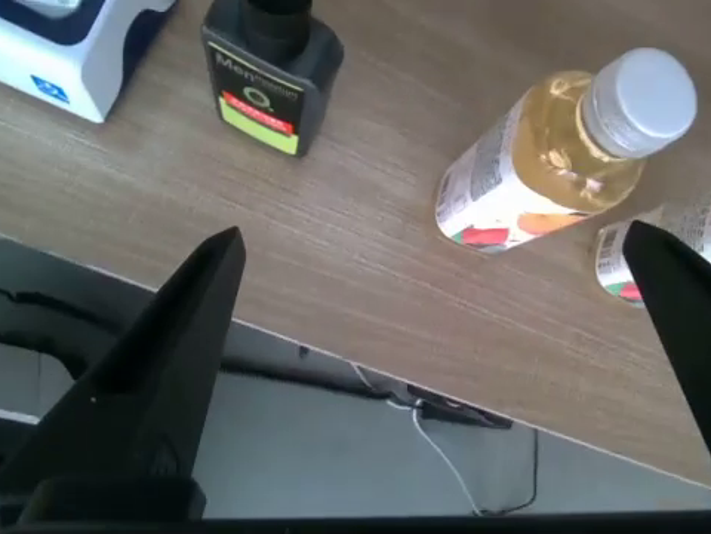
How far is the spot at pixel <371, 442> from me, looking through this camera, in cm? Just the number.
109.9
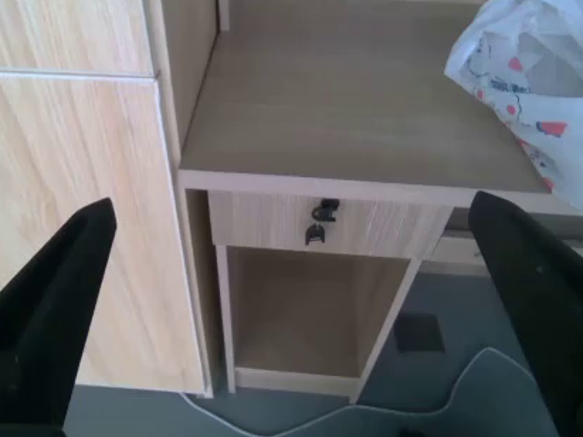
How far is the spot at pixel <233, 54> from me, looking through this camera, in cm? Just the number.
63.7
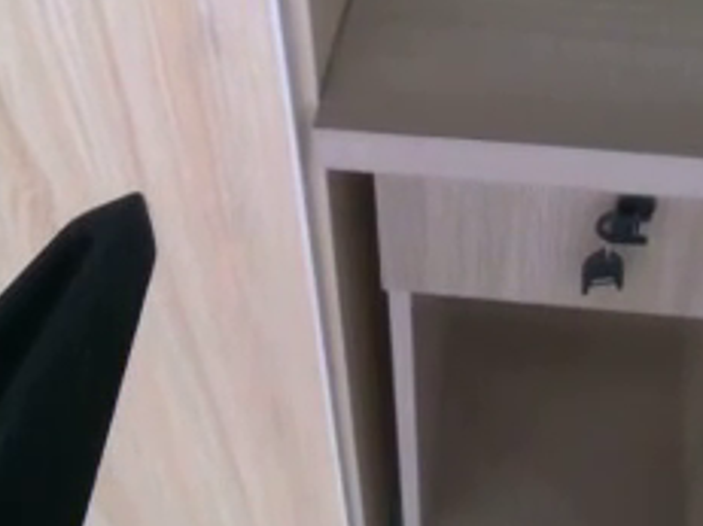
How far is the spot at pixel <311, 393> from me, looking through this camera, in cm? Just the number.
66.3
